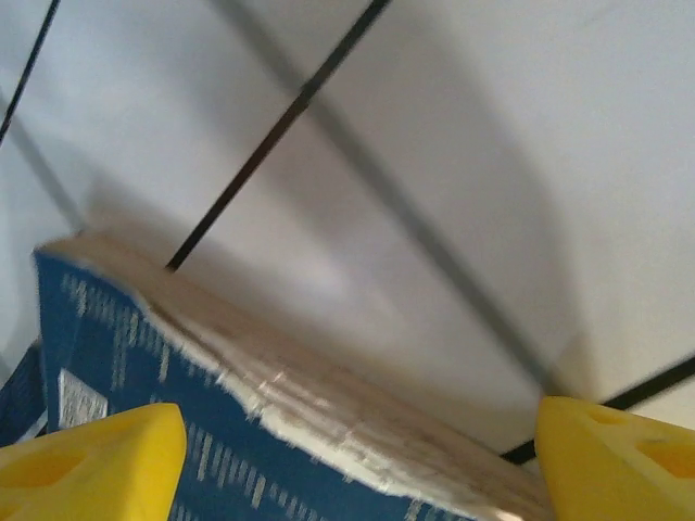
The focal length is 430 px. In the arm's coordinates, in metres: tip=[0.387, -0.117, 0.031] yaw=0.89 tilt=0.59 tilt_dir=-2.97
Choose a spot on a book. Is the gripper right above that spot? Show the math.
Book: at (295, 439)
Going straight down, the gripper lands at: (386, 396)
Offset right in the picture ≈ -0.021 m
Offset up in the picture ≈ -0.011 m
Picture right, in the arm's axes = (cos(yaw), sin(yaw)) = (cos(0.89), sin(0.89)) = (0.629, 0.777)
Picture up, in the arm's axes = (-sin(yaw), cos(yaw)) = (-0.777, 0.629)
Move = offset right × picture right + offset up × picture up = -0.021 × (0.629, 0.777) + (-0.011) × (-0.777, 0.629) = (-0.005, -0.023) m
Target = tip + move = (0.387, -0.117) + (-0.005, -0.023) = (0.382, -0.140) m
Distance to move = √((-0.005)² + (-0.023)²) = 0.024 m
Lined up (within 0.02 m)? 0.024 ≥ 0.02, so no
